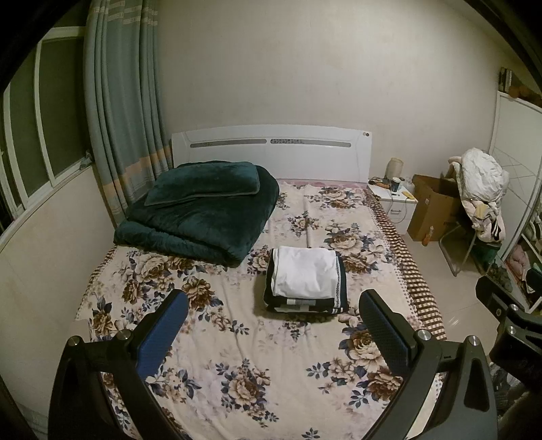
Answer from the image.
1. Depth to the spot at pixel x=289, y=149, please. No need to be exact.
around 166 cm
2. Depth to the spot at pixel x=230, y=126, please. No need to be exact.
around 161 cm
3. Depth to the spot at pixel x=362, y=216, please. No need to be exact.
around 128 cm
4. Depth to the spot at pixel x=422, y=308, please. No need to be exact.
around 69 cm
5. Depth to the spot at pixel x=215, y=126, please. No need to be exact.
around 162 cm
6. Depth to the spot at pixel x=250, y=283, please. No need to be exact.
around 88 cm
